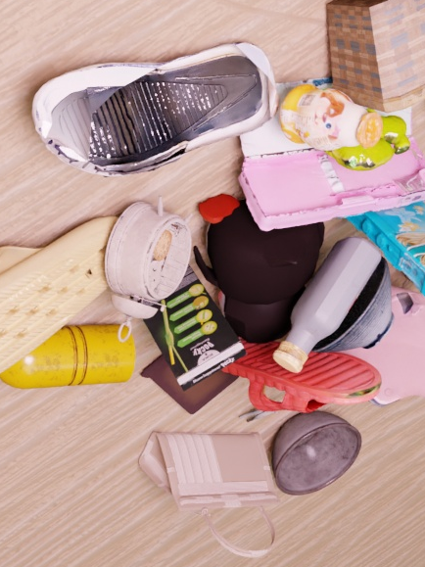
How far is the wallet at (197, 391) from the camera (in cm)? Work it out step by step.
Opposite edges: (160, 355), (214, 397)
True span ≈ 9.0 cm
Span in pixels = √((214 - 160)² + (397 - 355)²) = 68 px
Focal length ≈ 900 px
Distance = focal length · true span / span in pixels = 900 · 9.0 / 68 = 119.1 cm
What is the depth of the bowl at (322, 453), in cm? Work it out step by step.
Opposite edges: (271, 448), (361, 448)
True span ≈ 13.5 cm
Span in pixels = 361 - 271 = 90 px
Distance = focal length · true span / span in pixels = 900 · 13.5 / 90 = 135.0 cm
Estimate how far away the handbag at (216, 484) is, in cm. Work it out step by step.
Opposite edges: (140, 469), (271, 469)
True span ≈ 17.6 cm
Span in pixels = 271 - 140 = 131 px
Distance = focal length · true span / span in pixels = 900 · 17.6 / 131 = 120.9 cm
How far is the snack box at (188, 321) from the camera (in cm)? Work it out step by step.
Opposite edges: (188, 268), (242, 356)
True span ≈ 11.7 cm
Span in pixels = √((242 - 188)² + (356 - 268)²) = 103 px
Distance = focal length · true span / span in pixels = 900 · 11.7 / 103 = 102.2 cm
